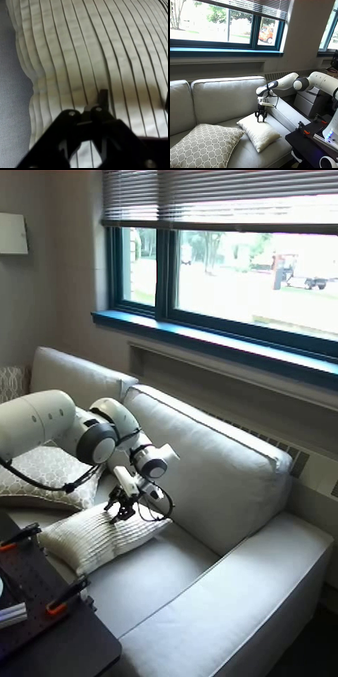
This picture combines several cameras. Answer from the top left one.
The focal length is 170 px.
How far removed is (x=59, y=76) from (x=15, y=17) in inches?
4.26

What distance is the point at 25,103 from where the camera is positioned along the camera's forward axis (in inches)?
11.44

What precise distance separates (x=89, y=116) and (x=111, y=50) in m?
0.097

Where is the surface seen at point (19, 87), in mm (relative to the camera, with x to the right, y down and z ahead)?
(-106, 5, 299)

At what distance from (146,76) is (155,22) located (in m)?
0.089

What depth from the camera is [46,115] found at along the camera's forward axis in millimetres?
189

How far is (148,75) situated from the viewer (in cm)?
18.8

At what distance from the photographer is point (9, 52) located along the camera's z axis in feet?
1.042

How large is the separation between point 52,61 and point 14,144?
153 mm

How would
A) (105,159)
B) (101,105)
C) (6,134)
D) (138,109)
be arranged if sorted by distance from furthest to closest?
(6,134)
(138,109)
(101,105)
(105,159)

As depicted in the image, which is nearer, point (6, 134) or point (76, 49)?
point (76, 49)

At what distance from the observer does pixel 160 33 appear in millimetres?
220

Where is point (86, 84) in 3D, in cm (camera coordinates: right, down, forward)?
(0.3, 0.1, 18.4)

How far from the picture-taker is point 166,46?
212 mm

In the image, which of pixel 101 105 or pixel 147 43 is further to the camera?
pixel 147 43

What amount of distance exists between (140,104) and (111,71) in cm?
4.8

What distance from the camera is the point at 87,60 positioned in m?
0.190

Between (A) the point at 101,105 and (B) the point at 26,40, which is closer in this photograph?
(A) the point at 101,105

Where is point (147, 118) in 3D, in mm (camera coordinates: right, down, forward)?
(68, 37, 177)

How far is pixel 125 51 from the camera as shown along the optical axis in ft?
0.637

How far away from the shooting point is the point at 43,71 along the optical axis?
0.204m

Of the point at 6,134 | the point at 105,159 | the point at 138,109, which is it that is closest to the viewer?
the point at 105,159

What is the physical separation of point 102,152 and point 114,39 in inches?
5.25
